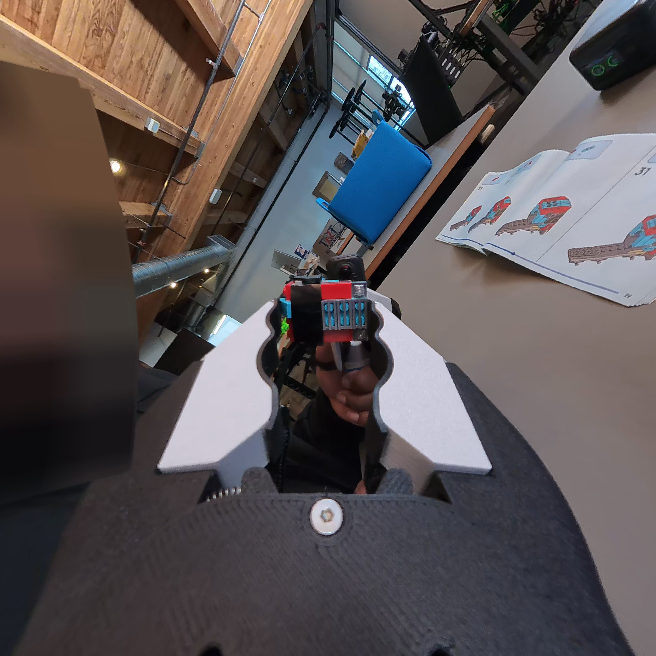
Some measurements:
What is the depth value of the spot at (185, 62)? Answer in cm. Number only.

328.3

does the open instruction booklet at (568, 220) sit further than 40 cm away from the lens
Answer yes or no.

no

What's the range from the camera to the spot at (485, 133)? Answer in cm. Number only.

98.8

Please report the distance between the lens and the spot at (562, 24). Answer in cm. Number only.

184.6

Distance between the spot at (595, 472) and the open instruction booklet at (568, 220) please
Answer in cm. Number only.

21.5

